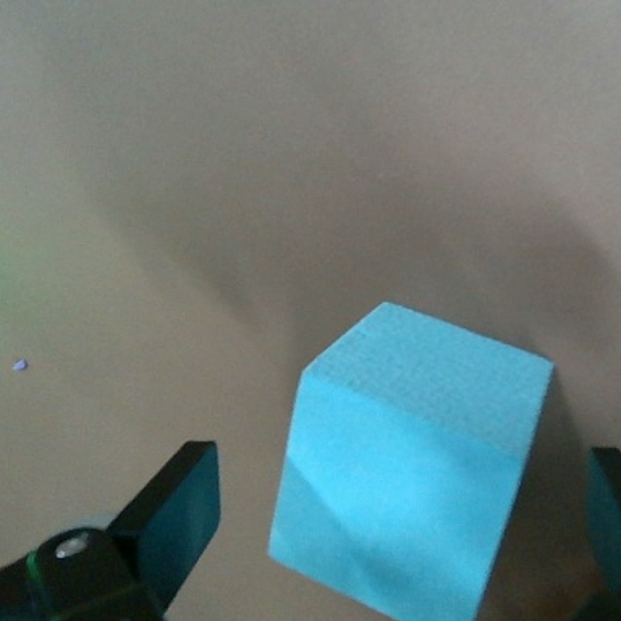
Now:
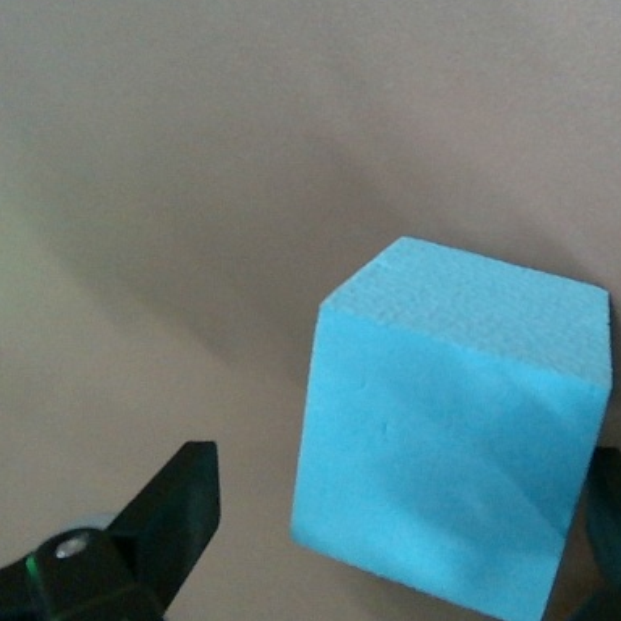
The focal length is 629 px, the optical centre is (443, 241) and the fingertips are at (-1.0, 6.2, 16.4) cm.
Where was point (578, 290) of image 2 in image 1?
[526, 362]
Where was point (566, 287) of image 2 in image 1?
[517, 358]
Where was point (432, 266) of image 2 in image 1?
[404, 334]
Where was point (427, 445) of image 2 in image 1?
[380, 492]
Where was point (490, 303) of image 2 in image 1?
[445, 373]
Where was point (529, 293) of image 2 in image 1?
[482, 364]
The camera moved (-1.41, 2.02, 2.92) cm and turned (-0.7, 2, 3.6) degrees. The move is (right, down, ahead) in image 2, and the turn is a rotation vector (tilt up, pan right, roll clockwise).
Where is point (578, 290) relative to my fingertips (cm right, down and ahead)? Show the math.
Same point in image 1: (526, 362)
Lens distortion: small
With the camera's turn undone = (526, 362) rotated by (0.7, -2, -3.6) degrees = (511, 349)
Parallax in x = 511 - 578 = -67 px
Pixels from centre = 511 - 443 = 68 px
Depth = (focal length × move right - pixels from centre × move ahead) / parallax = (629 × (-1.41) - 68 × 2.92) / (-67) = (-886.89 - 198.56) / (-67) = -1085.45 / (-67) = 16.2 cm
Right of the camera = (x - centre x) × depth / focal length = (578 - 443) × 16.2 / 629 = 3.5 cm
Down from the camera = (y - centre y) × depth / focal length = (290 - 241) × 16.2 / 629 = 1.3 cm
From the fingertips = (right, down, depth) - fingertips = (3.5, 1.3, 16.2) - (-1.0, 6.2, 16.4) = (4.5, -4.9, -0.2) cm
Would the fingertips close on that exact spot? no
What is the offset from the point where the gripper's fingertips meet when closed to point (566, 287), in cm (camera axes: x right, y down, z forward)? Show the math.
Same point in image 1: (517, 358)
Lens distortion: small
With the camera's turn undone = (517, 358) rotated by (0.7, -2, -3.6) degrees = (502, 345)
Parallax in x = 502 - 566 = -64 px
Pixels from centre = 502 - 443 = 59 px
Depth = (focal length × move right - pixels from centre × move ahead) / parallax = (629 × (-1.41) - 59 × 2.92) / (-64) = (-886.89 - 172.28) / (-64) = -1059.17 / (-64) = 16.5 cm
Right of the camera = (x - centre x) × depth / focal length = (566 - 443) × 16.5 / 629 = 3.2 cm
Down from the camera = (y - centre y) × depth / focal length = (287 - 241) × 16.5 / 629 = 1.2 cm
From the fingertips = (right, down, depth) - fingertips = (3.2, 1.2, 16.5) - (-1.0, 6.2, 16.4) = (4.2, -5.0, 0.1) cm
Would the fingertips close on that exact spot? no
